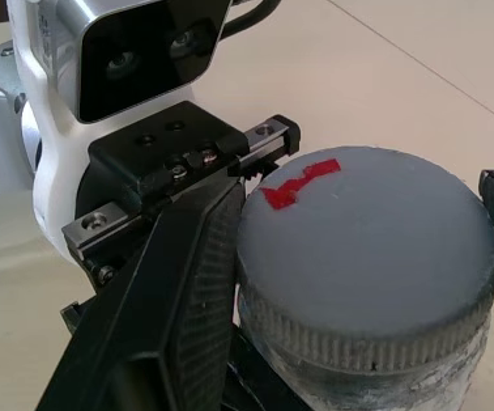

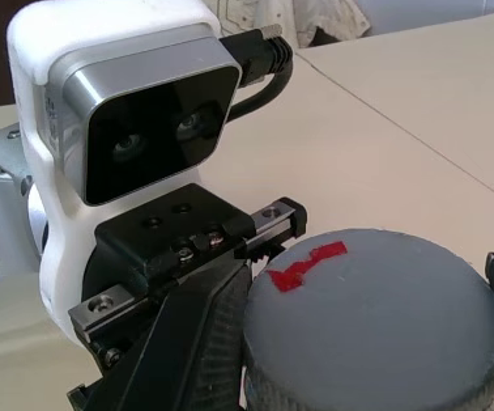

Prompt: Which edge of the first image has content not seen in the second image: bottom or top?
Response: bottom

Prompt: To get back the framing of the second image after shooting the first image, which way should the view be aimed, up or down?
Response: up

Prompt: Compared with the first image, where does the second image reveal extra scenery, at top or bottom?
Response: top

